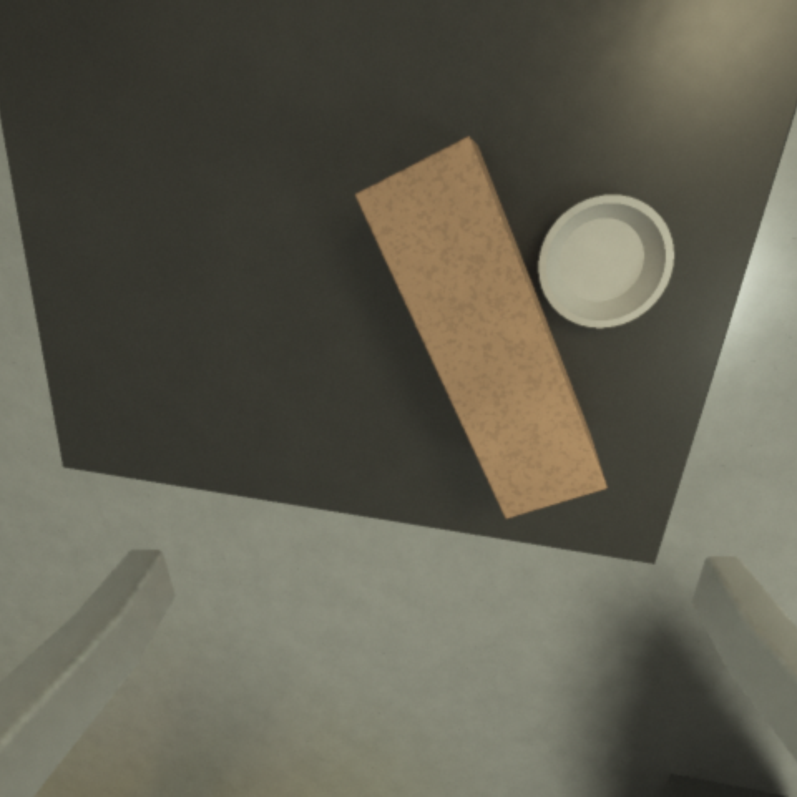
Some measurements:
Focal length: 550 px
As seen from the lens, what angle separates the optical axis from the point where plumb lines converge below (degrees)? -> 24°
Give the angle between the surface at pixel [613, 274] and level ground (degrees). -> 0°
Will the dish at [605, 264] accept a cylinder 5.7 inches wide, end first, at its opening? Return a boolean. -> False
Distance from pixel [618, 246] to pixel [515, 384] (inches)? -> 4.9 inches
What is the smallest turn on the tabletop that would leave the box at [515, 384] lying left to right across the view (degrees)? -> 64°
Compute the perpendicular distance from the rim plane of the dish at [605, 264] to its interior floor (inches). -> 0.6 inches
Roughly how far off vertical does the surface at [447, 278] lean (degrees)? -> 90°
